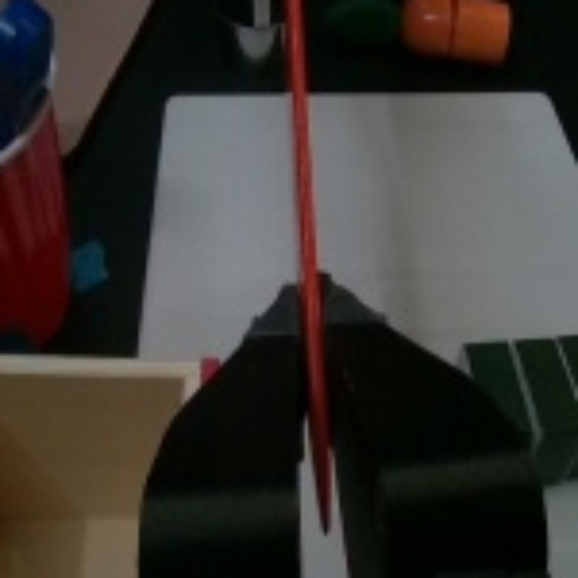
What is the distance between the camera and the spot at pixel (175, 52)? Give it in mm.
420 mm
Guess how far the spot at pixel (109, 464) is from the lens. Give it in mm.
228 mm
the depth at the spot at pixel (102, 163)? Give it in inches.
14.1 in
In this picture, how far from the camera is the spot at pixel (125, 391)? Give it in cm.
20.6 cm
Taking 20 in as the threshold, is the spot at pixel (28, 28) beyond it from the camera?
nope
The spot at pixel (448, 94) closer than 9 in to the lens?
nope
